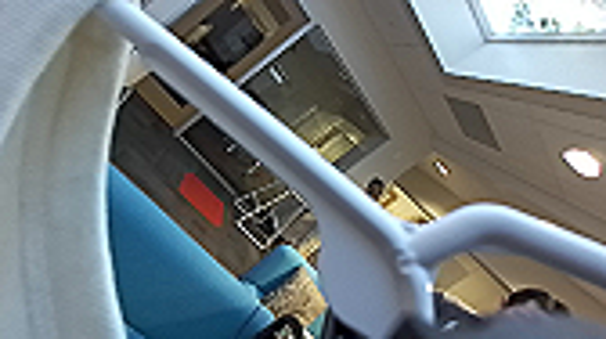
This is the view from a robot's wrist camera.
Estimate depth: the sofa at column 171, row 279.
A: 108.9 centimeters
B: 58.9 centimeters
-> A
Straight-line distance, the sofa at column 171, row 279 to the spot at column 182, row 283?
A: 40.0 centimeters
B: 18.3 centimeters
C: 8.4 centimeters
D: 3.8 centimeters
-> D
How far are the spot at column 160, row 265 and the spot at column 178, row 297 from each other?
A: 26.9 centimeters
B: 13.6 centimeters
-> B
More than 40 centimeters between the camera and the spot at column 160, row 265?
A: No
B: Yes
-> B
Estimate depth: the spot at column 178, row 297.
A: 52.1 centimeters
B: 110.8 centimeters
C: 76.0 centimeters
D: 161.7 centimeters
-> B
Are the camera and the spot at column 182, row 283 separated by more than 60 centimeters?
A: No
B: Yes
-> B
